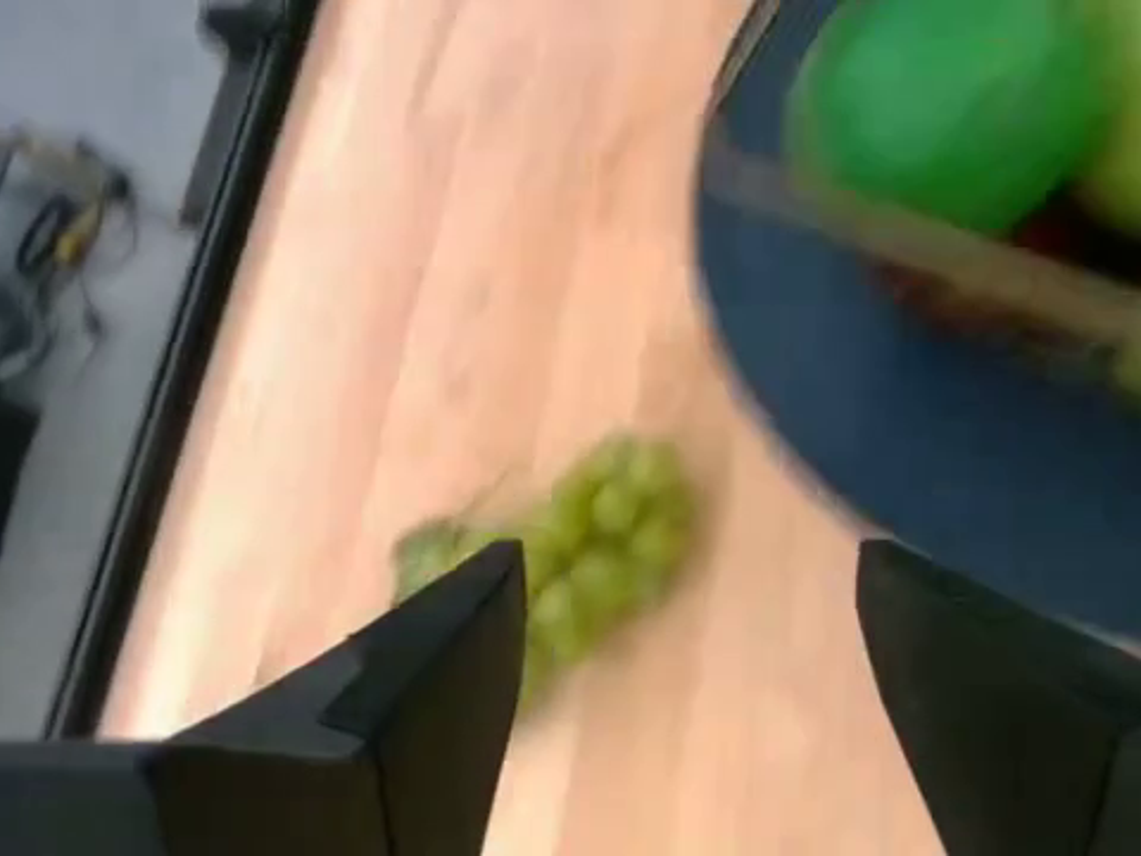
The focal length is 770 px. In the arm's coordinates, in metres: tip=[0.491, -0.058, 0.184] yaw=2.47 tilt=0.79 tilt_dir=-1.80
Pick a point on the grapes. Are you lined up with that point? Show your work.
Grapes: pixel (574, 552)
Going straight down, the gripper lands at: (873, 655)
Offset right in the picture ≈ -0.097 m
Offset up in the picture ≈ 0.037 m
Picture right, in the arm's axes = (cos(yaw), sin(yaw)) = (cos(2.47), sin(2.47)) = (-0.783, 0.622)
Picture up, in the arm's axes = (-sin(yaw), cos(yaw)) = (-0.622, -0.783)
Move = offset right * picture right + offset up * picture up = -0.097 * (-0.783, 0.622) + 0.037 * (-0.622, -0.783) = (0.053, -0.089) m
New position = tip + move = (0.491, -0.058) + (0.053, -0.089) = (0.544, -0.147) m
Distance to move = sqrt(0.053^2 + (-0.089)^2) = 0.104 m
Lined up (within 0.02 m)? 0.104 >= 0.02, so no
